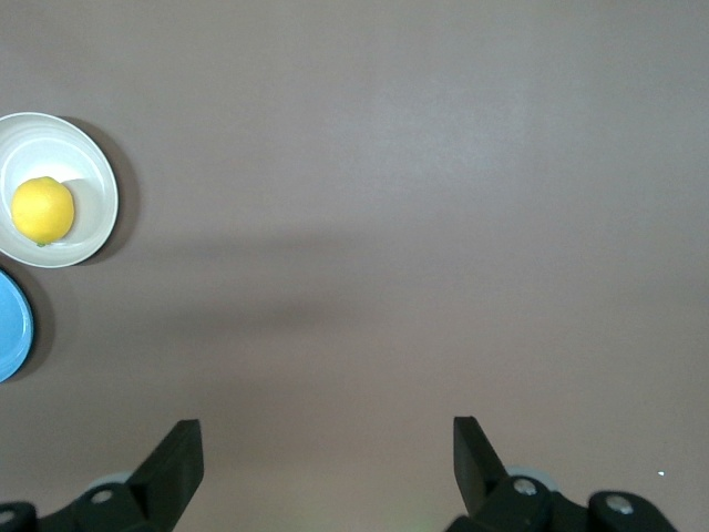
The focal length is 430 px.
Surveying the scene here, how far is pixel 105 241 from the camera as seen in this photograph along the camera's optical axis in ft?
1.894

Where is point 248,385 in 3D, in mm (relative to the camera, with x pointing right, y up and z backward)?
(-154, -166, -606)

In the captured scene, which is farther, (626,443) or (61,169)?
(626,443)

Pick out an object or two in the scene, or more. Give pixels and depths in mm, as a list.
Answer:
- lemon [42,208]: 511 mm

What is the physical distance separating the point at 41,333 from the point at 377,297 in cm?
47.7

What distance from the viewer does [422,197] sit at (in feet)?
1.841

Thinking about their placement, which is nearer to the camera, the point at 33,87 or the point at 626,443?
the point at 33,87

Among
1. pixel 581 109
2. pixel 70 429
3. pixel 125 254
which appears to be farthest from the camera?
pixel 70 429

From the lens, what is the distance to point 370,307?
585 millimetres

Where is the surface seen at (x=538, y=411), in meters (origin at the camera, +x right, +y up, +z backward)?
(0.259, -0.205, -0.607)

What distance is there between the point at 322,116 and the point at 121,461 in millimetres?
576

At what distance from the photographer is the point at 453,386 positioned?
0.602m

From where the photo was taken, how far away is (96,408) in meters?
0.617

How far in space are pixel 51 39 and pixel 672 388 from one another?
94.9 cm

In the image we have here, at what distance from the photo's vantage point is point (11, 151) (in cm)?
55.2

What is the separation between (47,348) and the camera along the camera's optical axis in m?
0.604

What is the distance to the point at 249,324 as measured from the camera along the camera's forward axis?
592 mm

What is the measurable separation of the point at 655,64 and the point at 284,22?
0.464 meters
